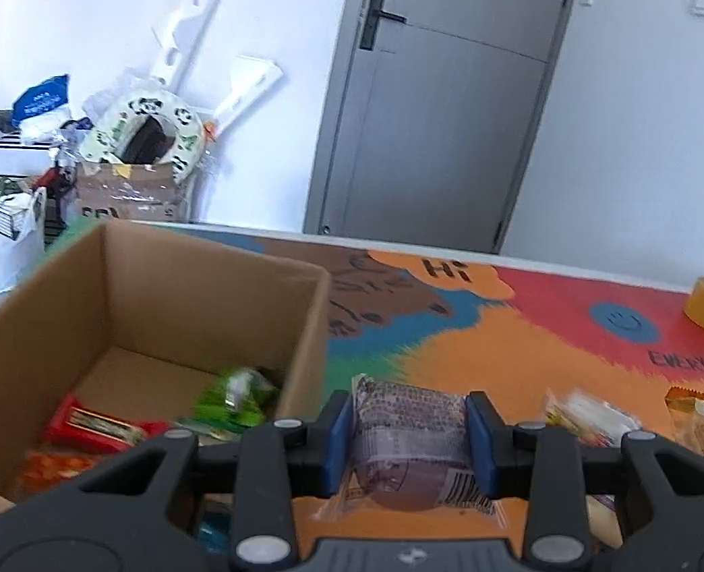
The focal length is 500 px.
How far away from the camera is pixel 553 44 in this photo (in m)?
1.732

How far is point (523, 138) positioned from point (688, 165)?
3.103 ft

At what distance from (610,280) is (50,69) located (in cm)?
202.8

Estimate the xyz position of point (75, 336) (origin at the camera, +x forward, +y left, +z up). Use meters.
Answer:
(0.277, 0.172, -0.031)

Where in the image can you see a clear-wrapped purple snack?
[406,434]

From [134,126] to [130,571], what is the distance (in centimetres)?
166.0

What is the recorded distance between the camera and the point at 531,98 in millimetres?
1841

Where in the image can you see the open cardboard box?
(309, 319)

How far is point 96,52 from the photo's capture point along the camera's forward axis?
1.596m

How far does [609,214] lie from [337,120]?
3.410ft

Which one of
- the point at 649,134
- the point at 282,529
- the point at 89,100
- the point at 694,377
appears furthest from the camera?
the point at 89,100

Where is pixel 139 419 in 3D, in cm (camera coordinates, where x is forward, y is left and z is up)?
(27.8, 13.0, -8.0)

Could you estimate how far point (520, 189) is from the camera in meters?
2.003

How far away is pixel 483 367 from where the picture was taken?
0.403 meters

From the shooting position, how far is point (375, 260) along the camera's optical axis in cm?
54.7

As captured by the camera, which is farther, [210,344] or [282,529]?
[210,344]

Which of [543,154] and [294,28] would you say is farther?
[543,154]

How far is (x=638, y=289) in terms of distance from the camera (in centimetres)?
61.3

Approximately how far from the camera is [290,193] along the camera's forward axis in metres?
1.960
